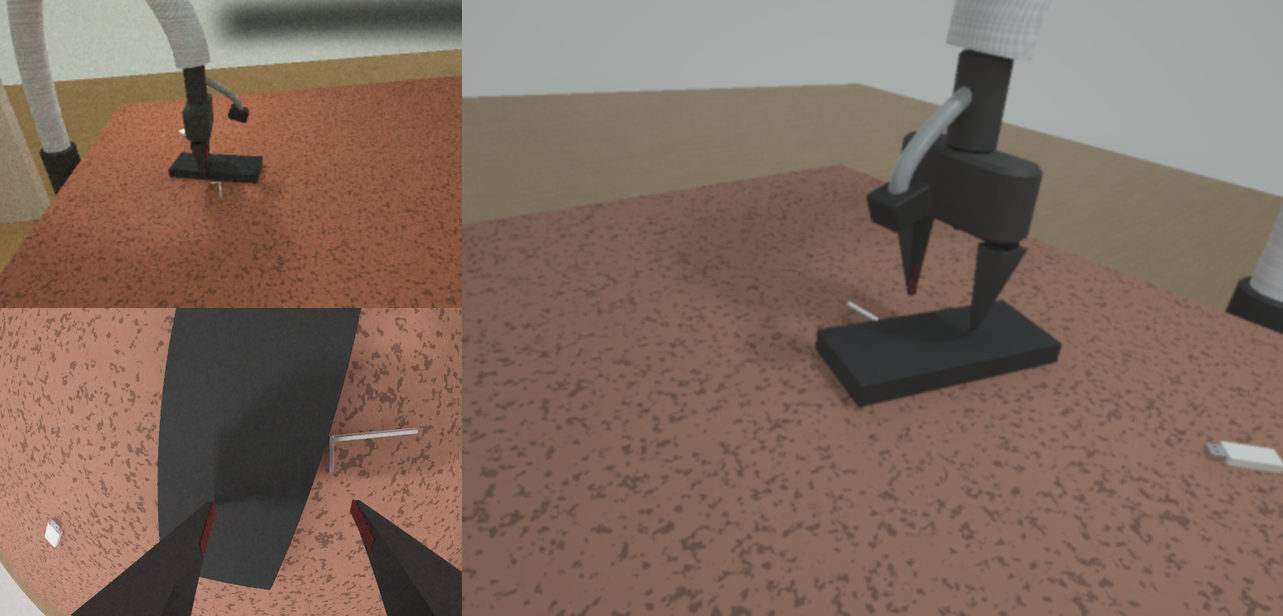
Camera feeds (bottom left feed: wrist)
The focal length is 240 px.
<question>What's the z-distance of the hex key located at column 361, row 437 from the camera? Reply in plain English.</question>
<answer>Roughly 13.1 centimetres from the viewpoint.</answer>
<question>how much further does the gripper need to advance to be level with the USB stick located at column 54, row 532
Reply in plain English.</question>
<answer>Approx. 2.2 centimetres.</answer>
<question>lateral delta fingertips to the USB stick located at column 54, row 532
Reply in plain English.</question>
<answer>23.8 centimetres to the left, approximately.</answer>
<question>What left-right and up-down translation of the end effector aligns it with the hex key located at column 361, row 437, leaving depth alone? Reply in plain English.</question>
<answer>Go 4.6 centimetres to the right and 3.3 centimetres up.</answer>
